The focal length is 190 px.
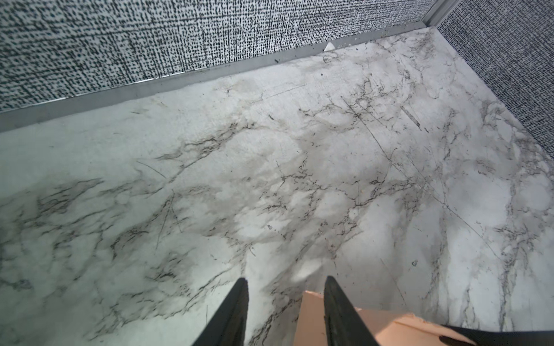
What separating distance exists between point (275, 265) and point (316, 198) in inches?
2.96

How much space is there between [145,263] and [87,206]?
0.061 m

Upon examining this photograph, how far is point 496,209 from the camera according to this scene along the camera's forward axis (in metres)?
0.286

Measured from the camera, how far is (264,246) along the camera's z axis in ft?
0.571

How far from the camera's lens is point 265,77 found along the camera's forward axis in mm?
245

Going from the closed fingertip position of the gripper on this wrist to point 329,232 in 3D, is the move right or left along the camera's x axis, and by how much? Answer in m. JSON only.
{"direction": "right", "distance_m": 0.045}

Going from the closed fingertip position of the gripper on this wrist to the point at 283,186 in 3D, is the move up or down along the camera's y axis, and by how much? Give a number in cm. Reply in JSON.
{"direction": "up", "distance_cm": 4.2}

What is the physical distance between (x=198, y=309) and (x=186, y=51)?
0.803 ft

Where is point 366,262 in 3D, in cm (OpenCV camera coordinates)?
(8.2, 8.0, 19.7)

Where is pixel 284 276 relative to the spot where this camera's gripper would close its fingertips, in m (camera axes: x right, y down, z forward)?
(0.000, 0.031, 0.076)

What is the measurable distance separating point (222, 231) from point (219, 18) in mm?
216

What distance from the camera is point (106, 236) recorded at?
14.4cm

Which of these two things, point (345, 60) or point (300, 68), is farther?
point (345, 60)

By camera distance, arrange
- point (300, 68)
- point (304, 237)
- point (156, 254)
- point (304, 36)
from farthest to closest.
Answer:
point (304, 36)
point (300, 68)
point (304, 237)
point (156, 254)

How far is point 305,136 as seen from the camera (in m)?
0.231

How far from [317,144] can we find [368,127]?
0.089 m

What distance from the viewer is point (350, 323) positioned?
0.215 feet

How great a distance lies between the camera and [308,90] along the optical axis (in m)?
0.259

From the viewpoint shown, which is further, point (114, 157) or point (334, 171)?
point (334, 171)

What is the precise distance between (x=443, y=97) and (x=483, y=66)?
0.808 feet

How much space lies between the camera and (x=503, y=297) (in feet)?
0.761

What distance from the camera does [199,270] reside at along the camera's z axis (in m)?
0.153

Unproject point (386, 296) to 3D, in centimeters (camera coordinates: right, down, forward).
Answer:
(9.9, 10.9, 19.0)

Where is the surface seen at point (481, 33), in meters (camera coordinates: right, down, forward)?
(0.451, -0.313, 0.445)

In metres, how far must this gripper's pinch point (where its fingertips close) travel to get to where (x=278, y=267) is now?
0.081

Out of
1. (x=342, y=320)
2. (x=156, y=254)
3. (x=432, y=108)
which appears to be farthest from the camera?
(x=432, y=108)

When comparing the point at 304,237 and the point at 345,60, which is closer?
the point at 304,237
